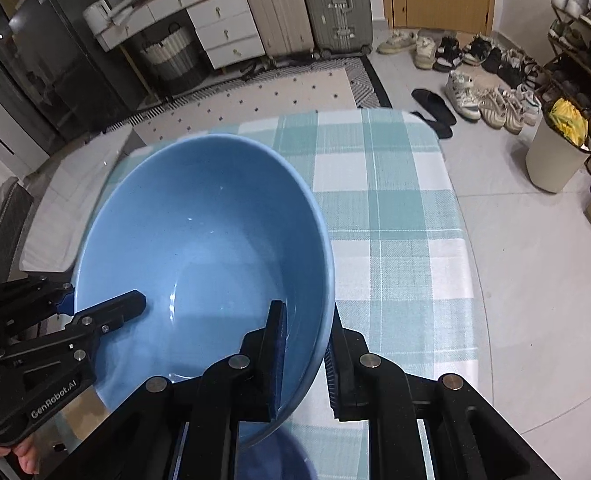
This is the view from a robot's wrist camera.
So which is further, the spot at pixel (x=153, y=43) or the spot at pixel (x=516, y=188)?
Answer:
The spot at pixel (x=153, y=43)
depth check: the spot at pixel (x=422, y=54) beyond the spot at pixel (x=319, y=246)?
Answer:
Yes
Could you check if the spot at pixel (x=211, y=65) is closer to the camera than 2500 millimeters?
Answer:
Yes
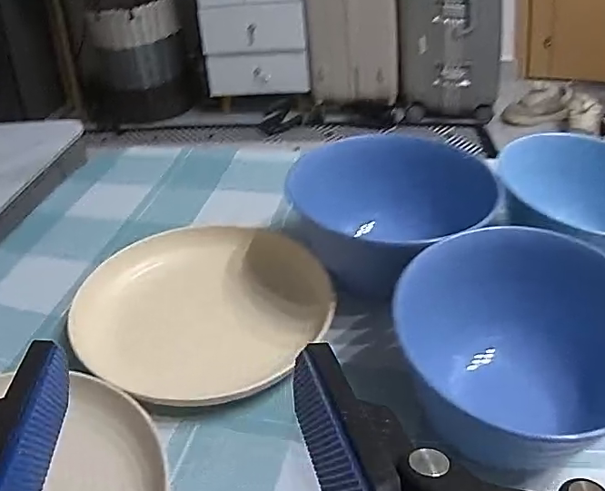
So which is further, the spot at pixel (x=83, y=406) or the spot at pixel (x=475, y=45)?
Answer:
The spot at pixel (x=475, y=45)
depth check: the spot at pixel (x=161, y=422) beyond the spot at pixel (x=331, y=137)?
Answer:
No
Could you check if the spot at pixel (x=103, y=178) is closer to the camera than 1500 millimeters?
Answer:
Yes
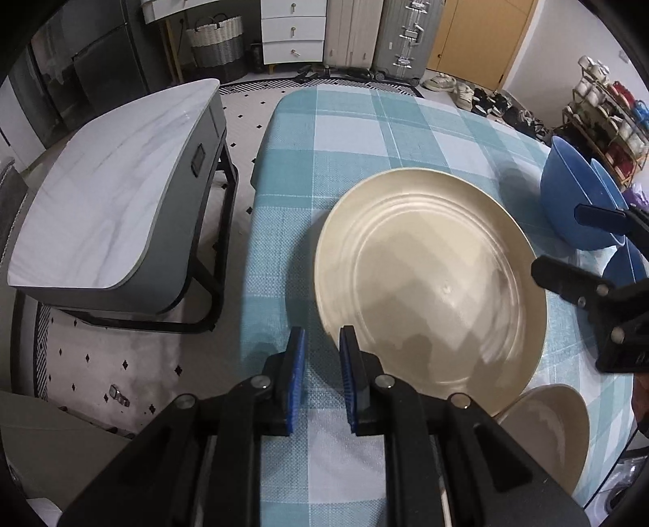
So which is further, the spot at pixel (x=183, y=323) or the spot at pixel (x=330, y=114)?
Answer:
The spot at pixel (x=183, y=323)
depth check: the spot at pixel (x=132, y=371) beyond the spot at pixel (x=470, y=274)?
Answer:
Yes
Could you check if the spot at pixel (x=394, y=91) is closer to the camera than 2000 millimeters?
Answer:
Yes
